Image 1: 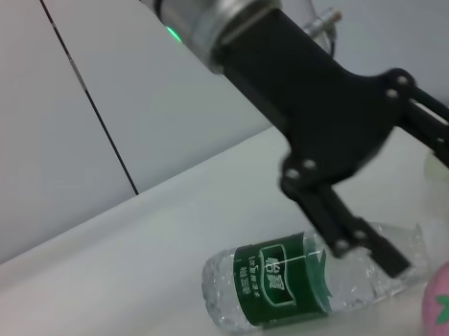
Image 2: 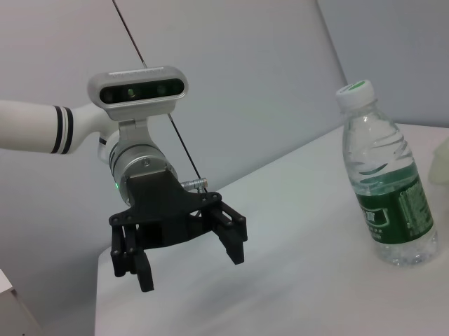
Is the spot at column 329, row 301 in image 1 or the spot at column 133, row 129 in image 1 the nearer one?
The spot at column 329, row 301 in image 1 is in front.
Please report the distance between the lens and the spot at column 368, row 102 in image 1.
I'd estimate 294mm.
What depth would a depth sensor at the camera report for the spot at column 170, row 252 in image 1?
The depth is 629mm.
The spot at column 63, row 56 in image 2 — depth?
The spot at column 63, row 56 in image 2 sits about 755mm away.
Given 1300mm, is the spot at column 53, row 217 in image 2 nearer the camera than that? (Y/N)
Y.
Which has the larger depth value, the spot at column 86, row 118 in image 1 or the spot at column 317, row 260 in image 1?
Farther: the spot at column 86, row 118 in image 1
